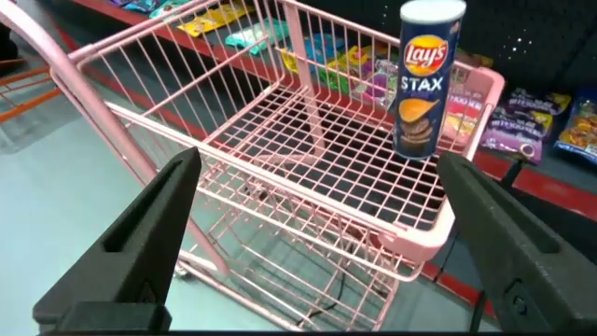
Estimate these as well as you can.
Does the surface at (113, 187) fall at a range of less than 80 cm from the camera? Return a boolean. false
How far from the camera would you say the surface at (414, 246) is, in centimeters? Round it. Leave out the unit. 25
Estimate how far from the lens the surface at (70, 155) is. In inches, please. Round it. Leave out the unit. 53
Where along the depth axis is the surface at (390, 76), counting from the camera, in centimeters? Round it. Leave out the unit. 73
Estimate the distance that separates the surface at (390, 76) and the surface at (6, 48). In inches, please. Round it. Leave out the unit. 86
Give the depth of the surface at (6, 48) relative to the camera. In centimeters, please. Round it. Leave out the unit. 171
